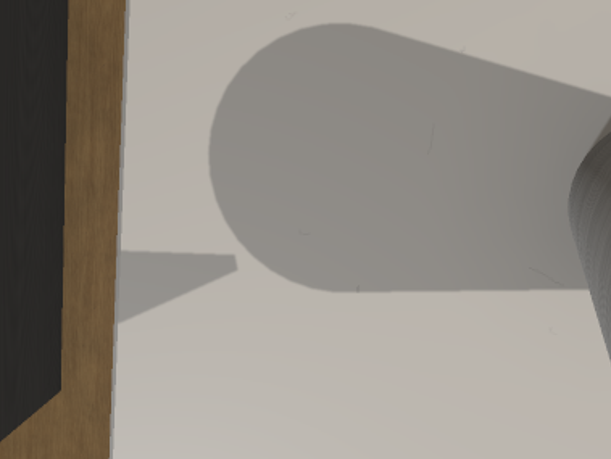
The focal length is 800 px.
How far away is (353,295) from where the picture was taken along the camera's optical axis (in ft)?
0.76

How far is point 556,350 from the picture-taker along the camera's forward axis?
22.5 centimetres

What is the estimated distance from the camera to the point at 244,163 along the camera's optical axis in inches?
9.04

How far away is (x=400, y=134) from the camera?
0.22 metres

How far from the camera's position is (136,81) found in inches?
9.06

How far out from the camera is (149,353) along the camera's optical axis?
24.6 cm

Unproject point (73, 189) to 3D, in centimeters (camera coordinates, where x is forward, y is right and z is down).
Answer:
(102.6, -28.6, -4.9)

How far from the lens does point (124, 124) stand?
233 millimetres

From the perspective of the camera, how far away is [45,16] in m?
0.93

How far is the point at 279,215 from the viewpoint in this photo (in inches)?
9.08
